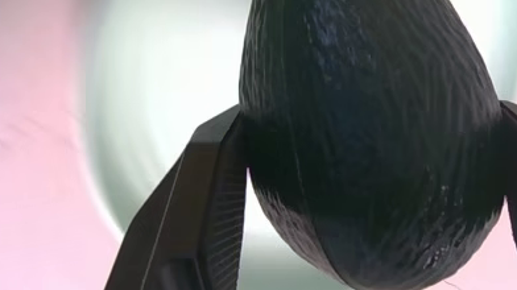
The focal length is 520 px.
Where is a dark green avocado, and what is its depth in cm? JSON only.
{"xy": [369, 103], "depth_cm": 8.9}
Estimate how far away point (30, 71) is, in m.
0.161
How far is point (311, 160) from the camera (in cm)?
9.3
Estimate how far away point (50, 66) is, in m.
0.163
